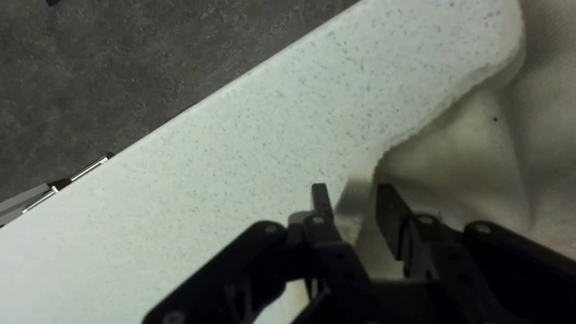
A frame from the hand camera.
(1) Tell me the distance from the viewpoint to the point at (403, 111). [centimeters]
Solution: 19.5 cm.
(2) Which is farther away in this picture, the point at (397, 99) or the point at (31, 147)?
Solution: The point at (31, 147).
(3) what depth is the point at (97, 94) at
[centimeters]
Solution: 150.4 cm.
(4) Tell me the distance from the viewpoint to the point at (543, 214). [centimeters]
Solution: 18.5 cm.
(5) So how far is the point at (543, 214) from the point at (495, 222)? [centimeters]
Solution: 2.9 cm.
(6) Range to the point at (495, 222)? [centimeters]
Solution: 18.2 cm.
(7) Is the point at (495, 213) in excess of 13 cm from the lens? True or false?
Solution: True.
